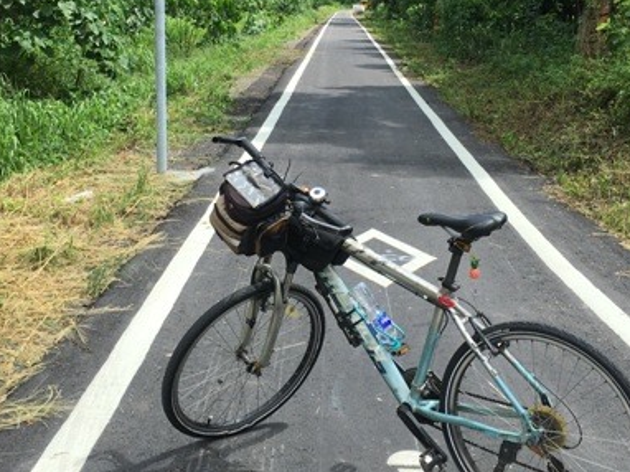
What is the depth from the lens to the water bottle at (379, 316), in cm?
296.5
